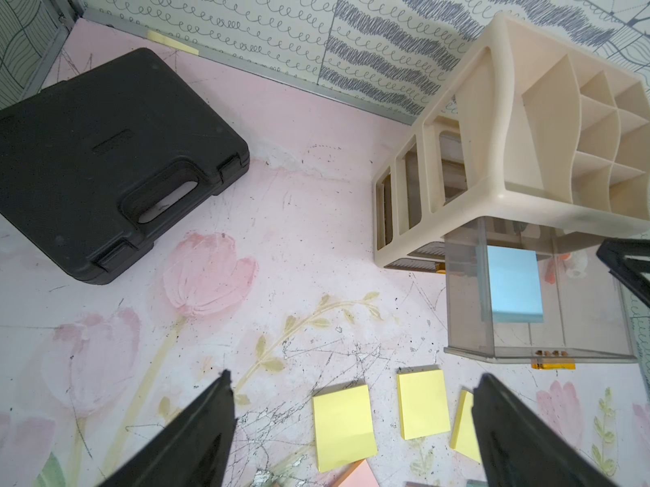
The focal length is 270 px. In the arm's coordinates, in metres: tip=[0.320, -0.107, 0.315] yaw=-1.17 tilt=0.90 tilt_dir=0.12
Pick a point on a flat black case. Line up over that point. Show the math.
Flat black case: at (96, 159)
Spot straight below the gripper: (279, 363)
Error right in the picture ≈ -0.220 m
Error up in the picture ≈ 0.196 m
Picture right, in the arm's axes = (cos(yaw), sin(yaw)) = (cos(-1.17), sin(-1.17)) = (0.390, -0.921)
Picture up, in the arm's axes = (-sin(yaw), cos(yaw)) = (0.921, 0.390)
Move = error right × picture right + error up × picture up = -0.220 × (0.390, -0.921) + 0.196 × (0.921, 0.390) = (0.095, 0.279) m
Goal = tip + move = (0.320, -0.107) + (0.095, 0.279) = (0.415, 0.172) m
Distance to move = √(0.095² + 0.279²) = 0.295 m
Lined up already (within 0.02 m)? 0.295 ≥ 0.02, so no
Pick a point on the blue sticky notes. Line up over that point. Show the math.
Blue sticky notes: at (514, 286)
Spot straight below the gripper: (279, 363)
Error right in the picture ≈ 0.226 m
Error up in the picture ≈ 0.075 m
Picture right, in the arm's axes = (cos(yaw), sin(yaw)) = (cos(-1.17), sin(-1.17)) = (0.390, -0.921)
Picture up, in the arm's axes = (-sin(yaw), cos(yaw)) = (0.921, 0.390)
Move = error right × picture right + error up × picture up = 0.226 × (0.390, -0.921) + 0.075 × (0.921, 0.390) = (0.157, -0.179) m
Goal = tip + move = (0.320, -0.107) + (0.157, -0.179) = (0.477, -0.286) m
Distance to move = √(0.157² + (-0.179)²) = 0.238 m
Lined up already (within 0.02 m)? 0.238 ≥ 0.02, so no
